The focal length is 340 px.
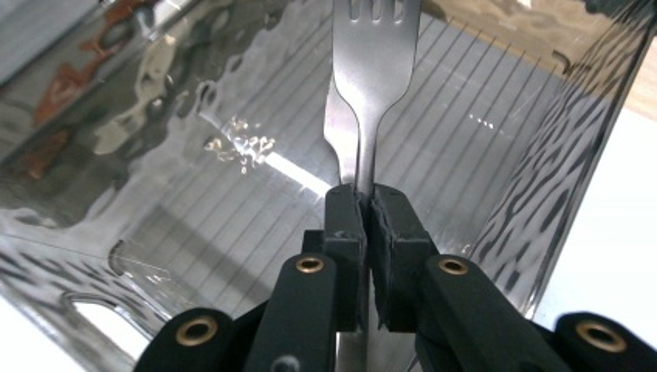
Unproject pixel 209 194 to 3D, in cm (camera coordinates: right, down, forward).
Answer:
(-6.3, 0.5, 18.0)

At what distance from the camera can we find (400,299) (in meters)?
0.07

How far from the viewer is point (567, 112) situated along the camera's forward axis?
0.16 metres

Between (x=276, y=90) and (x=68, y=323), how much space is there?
5.91 inches

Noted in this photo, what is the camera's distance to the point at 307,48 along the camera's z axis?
0.21 m

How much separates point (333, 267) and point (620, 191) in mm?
195

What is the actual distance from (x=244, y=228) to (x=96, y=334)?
0.08 m

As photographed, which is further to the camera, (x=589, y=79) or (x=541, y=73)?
(x=541, y=73)

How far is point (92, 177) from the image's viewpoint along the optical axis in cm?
16.6

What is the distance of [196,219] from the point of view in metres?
0.18

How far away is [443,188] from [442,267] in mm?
122

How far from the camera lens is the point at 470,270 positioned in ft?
0.22

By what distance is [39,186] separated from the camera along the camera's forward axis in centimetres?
14.5

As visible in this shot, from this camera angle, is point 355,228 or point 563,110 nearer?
point 355,228

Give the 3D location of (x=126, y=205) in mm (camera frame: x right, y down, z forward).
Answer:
(-107, 10, 178)

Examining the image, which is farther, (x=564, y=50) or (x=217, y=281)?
(x=564, y=50)

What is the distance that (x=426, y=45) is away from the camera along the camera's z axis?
216 millimetres
